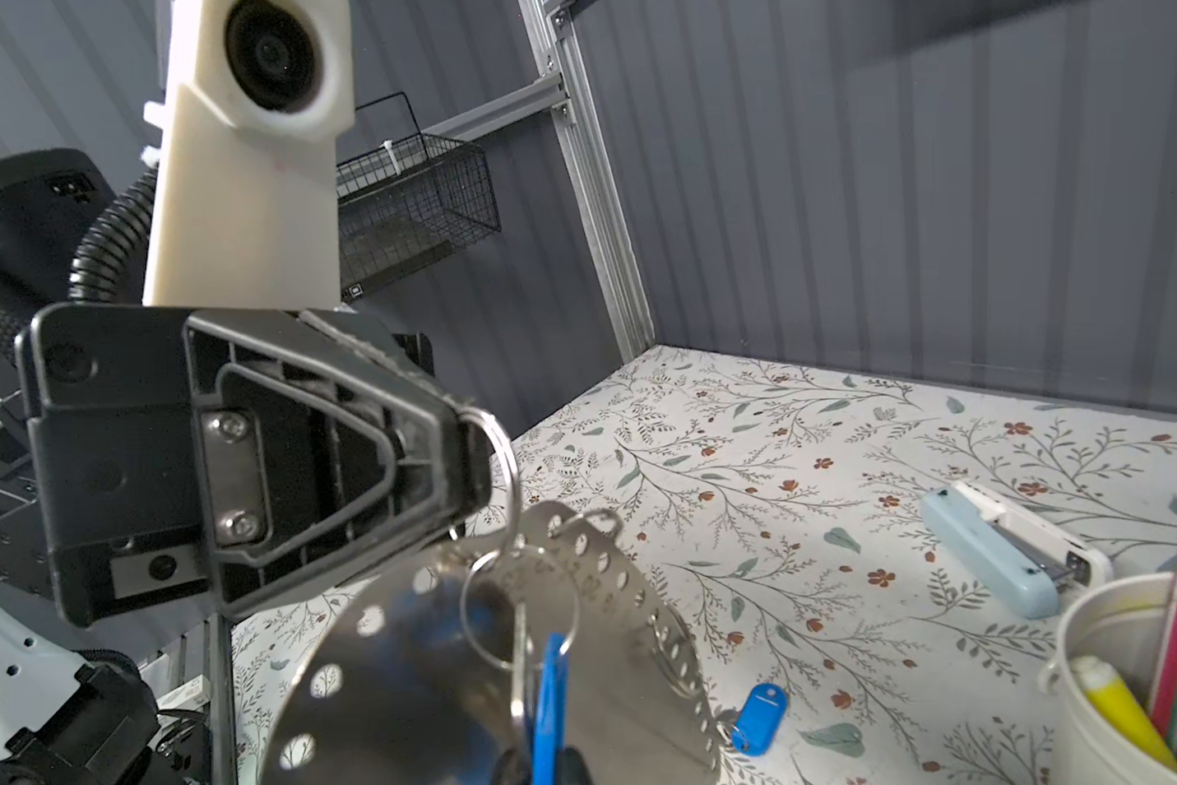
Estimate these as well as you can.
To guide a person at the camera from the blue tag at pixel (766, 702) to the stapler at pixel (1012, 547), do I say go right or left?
Right
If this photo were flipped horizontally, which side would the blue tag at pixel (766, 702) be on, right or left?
Left
